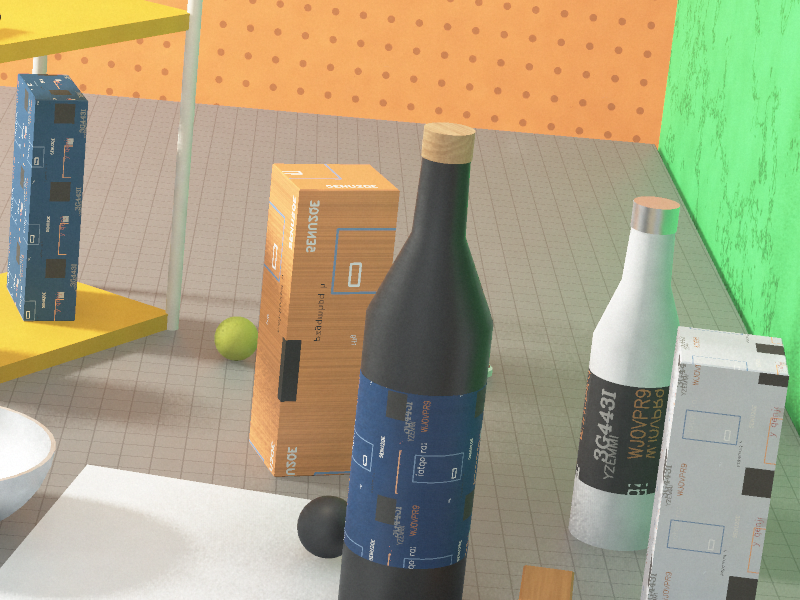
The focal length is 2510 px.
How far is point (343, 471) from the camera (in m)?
1.738
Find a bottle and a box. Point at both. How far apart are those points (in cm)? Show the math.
Bottle: at (420, 397), depth ≈ 146.3 cm
Box: at (317, 311), depth ≈ 169.3 cm
Difference in the image plane ≈ 8.4 cm
Depth difference = 169.3 - 146.3 = 23.0 cm
Straight-line distance = √(difference in the image plane² + depth difference²) = √(8.4² + 23.0²) = 24.5 cm
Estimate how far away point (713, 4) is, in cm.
249.7
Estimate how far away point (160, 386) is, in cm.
187.3
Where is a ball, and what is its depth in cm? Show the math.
Location: (236, 338)
Opposite edges: (236, 316), (236, 360)
Size in pixels = 360 - 316 = 44 px
True size ≈ 3.4 cm
Depth = focal length × true size / size in pixels = 2510 × 3.4 / 44 = 194.0 cm
